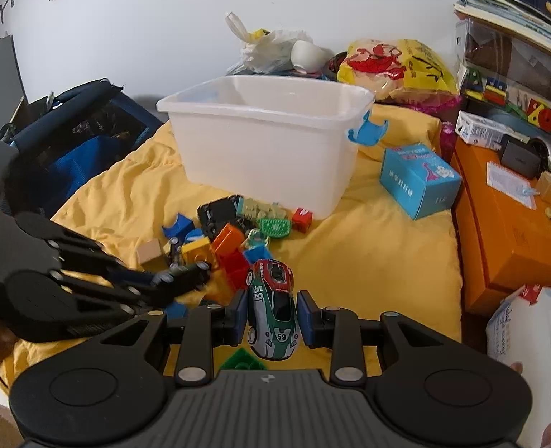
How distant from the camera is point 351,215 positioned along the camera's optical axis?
0.34 metres

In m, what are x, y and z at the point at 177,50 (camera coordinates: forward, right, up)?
(0.785, -0.358, 0.642)

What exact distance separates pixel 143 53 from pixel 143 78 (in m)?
0.12

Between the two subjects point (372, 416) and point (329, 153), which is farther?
point (329, 153)

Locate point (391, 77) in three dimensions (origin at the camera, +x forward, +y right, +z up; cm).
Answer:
(41.5, 21.8, 27.6)

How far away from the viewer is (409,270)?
0.876ft

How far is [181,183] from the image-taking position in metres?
0.41

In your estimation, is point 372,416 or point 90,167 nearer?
point 372,416

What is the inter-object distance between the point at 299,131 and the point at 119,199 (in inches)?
12.13

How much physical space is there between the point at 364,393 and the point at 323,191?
271mm

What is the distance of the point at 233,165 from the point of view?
0.34 m

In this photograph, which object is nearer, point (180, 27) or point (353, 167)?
point (353, 167)

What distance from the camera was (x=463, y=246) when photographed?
28.7 cm

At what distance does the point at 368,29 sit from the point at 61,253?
786 mm

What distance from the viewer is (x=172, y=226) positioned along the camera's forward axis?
33.7cm

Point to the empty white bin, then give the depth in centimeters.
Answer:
(268, 136), 28.2 centimeters

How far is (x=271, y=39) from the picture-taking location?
22.39 inches

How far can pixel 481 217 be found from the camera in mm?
254
